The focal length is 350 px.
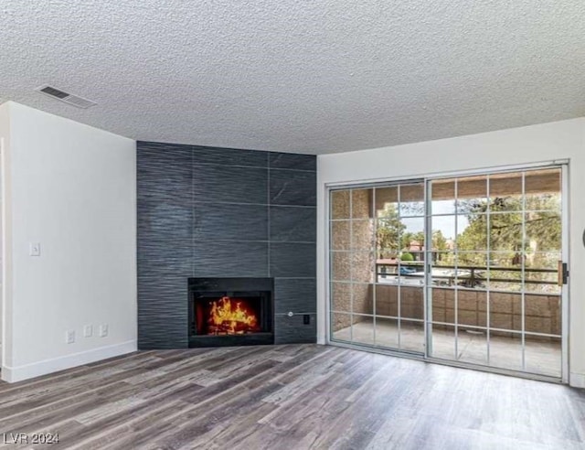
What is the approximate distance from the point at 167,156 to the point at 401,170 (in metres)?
2.77

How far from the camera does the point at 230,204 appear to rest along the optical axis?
4355 millimetres

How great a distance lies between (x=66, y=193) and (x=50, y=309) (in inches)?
44.4

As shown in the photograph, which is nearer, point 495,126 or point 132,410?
point 132,410

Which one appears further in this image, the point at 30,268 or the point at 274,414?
the point at 30,268

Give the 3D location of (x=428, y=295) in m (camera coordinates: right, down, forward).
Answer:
(1.53, 0.80, 3.98)

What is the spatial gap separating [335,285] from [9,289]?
343 centimetres

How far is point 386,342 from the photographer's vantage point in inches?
170

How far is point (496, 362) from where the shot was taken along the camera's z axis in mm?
3635

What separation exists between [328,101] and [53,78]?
2.03m

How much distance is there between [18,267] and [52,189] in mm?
774

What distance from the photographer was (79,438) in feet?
7.41

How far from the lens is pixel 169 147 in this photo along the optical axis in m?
4.20

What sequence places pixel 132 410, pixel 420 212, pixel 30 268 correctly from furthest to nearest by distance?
pixel 420 212
pixel 30 268
pixel 132 410

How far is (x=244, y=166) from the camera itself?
4406mm

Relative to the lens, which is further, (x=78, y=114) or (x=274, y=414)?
(x=78, y=114)

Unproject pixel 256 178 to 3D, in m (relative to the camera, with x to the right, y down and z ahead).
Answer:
(-0.46, -0.58, 4.44)

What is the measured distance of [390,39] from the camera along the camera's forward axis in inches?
78.6

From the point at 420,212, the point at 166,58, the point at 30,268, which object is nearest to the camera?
the point at 166,58

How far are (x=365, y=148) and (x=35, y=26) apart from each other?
329 cm

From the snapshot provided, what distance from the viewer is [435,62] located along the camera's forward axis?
2.24m

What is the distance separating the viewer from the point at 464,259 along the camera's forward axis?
152 inches

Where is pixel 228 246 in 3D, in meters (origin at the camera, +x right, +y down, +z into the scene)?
(-0.79, 0.26, 4.33)
